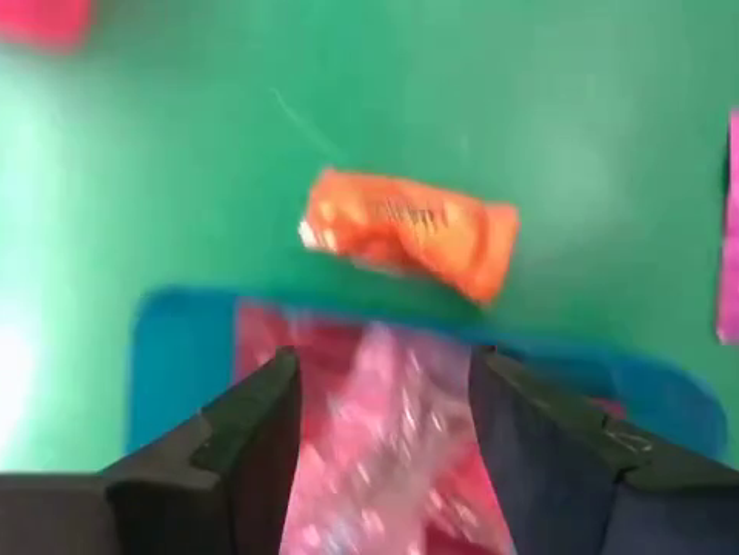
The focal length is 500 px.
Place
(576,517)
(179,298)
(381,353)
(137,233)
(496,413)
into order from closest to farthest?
1. (576,517)
2. (496,413)
3. (179,298)
4. (381,353)
5. (137,233)

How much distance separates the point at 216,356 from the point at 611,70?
0.20m

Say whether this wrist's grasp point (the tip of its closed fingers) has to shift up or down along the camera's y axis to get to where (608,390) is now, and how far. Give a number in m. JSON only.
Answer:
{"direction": "down", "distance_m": 0.024}

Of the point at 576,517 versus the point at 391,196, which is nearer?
the point at 576,517

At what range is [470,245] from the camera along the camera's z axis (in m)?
0.20

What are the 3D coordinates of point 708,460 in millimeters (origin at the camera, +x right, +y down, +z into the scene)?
(42, 23, 64)

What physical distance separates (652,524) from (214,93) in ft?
0.77

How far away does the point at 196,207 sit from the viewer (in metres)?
0.24

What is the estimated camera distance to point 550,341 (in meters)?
0.20

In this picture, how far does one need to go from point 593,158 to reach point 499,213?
0.133ft

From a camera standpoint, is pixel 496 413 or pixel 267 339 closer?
pixel 496 413

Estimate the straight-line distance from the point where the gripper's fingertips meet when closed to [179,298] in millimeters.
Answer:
106

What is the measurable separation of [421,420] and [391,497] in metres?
0.03

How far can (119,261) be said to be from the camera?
24.8 cm

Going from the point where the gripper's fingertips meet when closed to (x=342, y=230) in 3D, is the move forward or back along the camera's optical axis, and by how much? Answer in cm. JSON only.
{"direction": "forward", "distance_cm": 9.2}

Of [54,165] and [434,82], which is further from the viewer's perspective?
[54,165]

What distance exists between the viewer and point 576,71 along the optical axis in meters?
0.20

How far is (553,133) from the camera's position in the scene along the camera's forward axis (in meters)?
0.20

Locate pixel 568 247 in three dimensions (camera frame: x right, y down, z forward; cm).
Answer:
(7.8, -1.2, 20.1)

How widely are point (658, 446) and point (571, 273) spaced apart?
0.471 feet

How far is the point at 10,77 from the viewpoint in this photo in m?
0.26

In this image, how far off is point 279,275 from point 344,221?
0.05 metres

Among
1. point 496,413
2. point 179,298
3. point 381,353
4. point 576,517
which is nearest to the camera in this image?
point 576,517

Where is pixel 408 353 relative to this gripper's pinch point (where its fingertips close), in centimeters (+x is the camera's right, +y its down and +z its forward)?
(1.2, 1.1, 9.3)

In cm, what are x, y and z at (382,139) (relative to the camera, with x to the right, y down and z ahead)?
(0.5, -5.9, 21.5)

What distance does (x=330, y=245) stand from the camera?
0.21 meters

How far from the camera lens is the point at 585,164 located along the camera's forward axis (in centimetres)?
19.9
